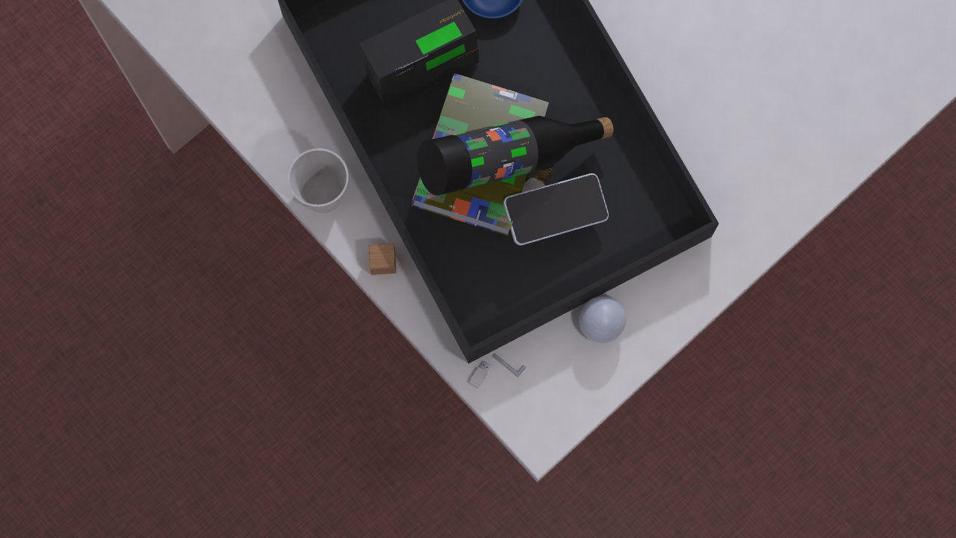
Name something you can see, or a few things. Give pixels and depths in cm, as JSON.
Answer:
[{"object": "cube", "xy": [382, 258], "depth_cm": 229.5}, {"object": "hex key", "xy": [508, 366], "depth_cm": 229.0}]

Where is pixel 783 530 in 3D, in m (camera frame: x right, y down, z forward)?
(0.599, 0.513, 3.149)

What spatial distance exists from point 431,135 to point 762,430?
1.16 meters

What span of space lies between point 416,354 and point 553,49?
0.99 m

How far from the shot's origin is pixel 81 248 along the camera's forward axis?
10.775ft

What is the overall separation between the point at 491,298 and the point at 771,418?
3.548ft

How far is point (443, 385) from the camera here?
3.22m

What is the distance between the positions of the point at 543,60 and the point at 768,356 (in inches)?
42.41

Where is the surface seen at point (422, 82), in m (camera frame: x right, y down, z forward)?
(-0.082, -0.273, 2.360)

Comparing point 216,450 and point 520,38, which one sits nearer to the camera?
point 520,38

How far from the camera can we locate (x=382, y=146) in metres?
2.37

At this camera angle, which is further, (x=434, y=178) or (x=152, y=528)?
(x=152, y=528)

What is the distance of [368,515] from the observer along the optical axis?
3.16m

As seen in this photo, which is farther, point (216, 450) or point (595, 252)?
point (216, 450)

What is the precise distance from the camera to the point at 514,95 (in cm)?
233.4

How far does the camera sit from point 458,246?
2334 millimetres

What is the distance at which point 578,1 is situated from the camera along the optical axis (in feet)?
7.79

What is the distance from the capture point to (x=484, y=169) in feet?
7.15
